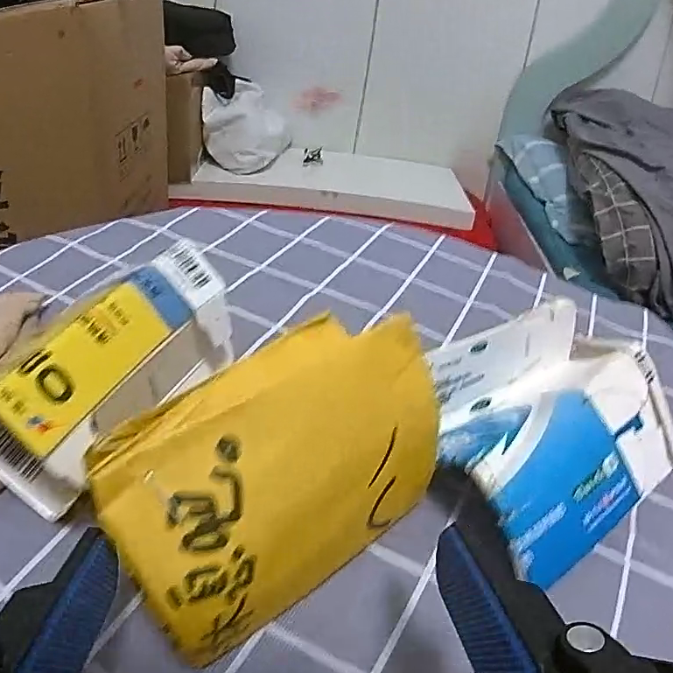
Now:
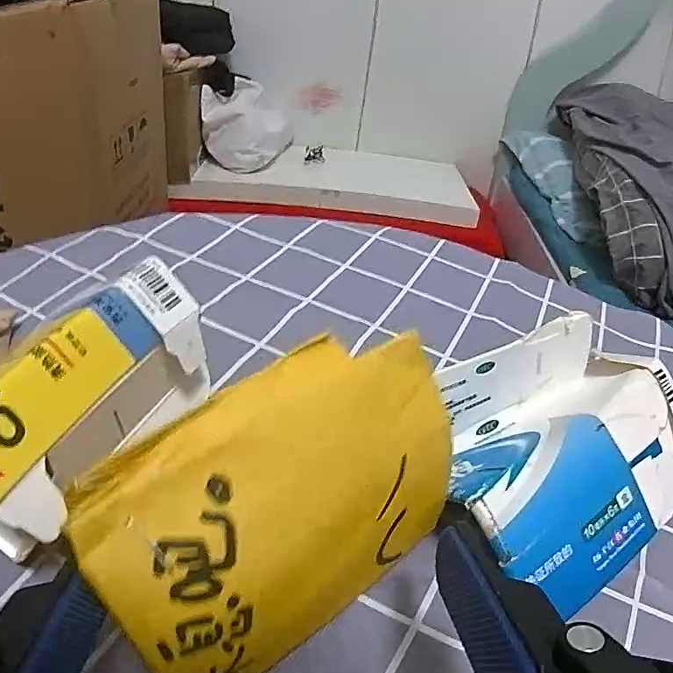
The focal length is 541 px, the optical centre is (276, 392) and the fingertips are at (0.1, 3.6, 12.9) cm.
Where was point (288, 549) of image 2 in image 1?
[289, 506]
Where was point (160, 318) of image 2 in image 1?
[192, 294]
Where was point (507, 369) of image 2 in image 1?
[498, 350]
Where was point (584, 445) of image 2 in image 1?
[571, 418]
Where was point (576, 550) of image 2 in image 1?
[567, 511]
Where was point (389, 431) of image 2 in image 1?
[381, 402]
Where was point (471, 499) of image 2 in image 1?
[469, 463]
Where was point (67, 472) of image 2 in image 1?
[105, 428]
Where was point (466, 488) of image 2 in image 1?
[464, 454]
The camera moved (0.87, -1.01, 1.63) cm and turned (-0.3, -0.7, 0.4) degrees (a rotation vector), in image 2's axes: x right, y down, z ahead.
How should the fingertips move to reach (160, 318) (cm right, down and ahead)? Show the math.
Same point in image 1: (192, 294)
Lens distortion: small
With the camera's turn undone = (192, 294) rotated by (0.3, 0.7, -0.4) degrees = (198, 292)
Disparity in x = 198 - 160 = 38 px
Pixels from centre = 198 - 276 = -78 px
Depth = (focal length * move right - pixels from centre * move ahead) / disparity = (541 * 0.87 - (-78) * 1.63) / 38 = (470.67 - (-127.14)) / 38 = 597.81 / 38 = 15.7 cm
Right of the camera = (x - centre x) * depth / focal length = (160 - 276) * 15.7 / 541 = -3.4 cm
Down from the camera = (y - centre y) * depth / focal length = (318 - 392) * 15.7 / 541 = -2.1 cm
From the fingertips = (right, down, depth) - fingertips = (-3.4, -2.1, 15.7) - (0.1, 3.6, 12.9) = (-3.5, -5.7, 2.8) cm
Between the fingers? no
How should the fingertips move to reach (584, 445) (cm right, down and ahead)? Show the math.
Same point in image 1: (571, 418)
Lens distortion: too large to triangulate
Estimated depth ~ 14.2 cm
Right of the camera ~ 9.2 cm
Down from the camera ~ 1.6 cm
From the fingertips = (right, down, depth) - fingertips = (9.2, 1.6, 14.2) - (0.1, 3.6, 12.9) = (9.1, -2.0, 1.3) cm
Between the fingers? no
